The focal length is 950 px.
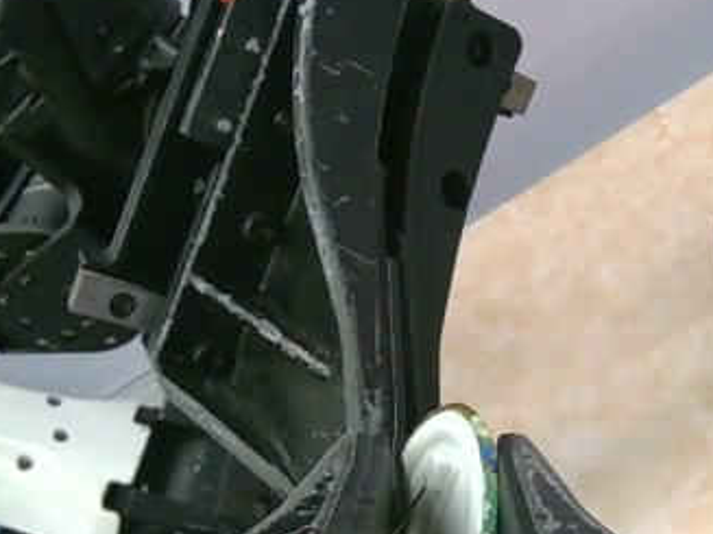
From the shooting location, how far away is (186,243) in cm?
21.6

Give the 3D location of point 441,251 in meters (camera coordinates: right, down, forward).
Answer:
(0.017, -0.003, 0.189)

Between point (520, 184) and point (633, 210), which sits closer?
point (633, 210)

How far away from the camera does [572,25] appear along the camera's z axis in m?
0.71

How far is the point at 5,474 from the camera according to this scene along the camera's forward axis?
1.390 ft

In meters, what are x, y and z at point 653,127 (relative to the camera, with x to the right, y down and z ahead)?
(0.215, -0.101, 0.669)

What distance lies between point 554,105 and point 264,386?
59.1cm

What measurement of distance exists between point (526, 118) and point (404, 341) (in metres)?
0.60

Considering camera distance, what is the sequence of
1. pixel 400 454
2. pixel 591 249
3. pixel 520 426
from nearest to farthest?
pixel 400 454 < pixel 520 426 < pixel 591 249

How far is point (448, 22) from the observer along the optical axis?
7.93 inches

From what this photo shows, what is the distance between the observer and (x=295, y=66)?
18.9 centimetres

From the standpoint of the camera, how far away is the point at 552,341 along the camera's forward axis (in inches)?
22.61

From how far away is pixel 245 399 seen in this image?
0.20 m

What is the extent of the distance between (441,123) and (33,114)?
0.14 metres

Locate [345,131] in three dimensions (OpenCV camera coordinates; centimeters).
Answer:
(-0.2, -2.6, 18.7)

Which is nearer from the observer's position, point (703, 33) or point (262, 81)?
point (262, 81)

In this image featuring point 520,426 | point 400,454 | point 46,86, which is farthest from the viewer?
point 520,426

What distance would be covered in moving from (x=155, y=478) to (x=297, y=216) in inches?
10.47

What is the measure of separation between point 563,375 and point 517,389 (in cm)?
3.0

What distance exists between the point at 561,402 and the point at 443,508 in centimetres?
41.6

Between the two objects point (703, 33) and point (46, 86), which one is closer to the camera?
point (46, 86)

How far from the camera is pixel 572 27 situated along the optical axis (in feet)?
2.32

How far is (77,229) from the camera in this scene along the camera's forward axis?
296 millimetres
